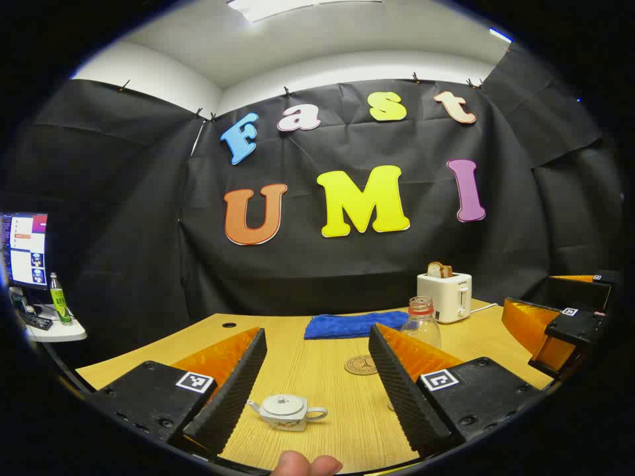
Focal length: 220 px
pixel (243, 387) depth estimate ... 76 mm.
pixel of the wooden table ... (323, 384)
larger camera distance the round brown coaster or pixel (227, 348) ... The round brown coaster.
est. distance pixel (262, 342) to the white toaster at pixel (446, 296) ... 553 mm.
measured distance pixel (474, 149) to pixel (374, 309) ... 875 mm.
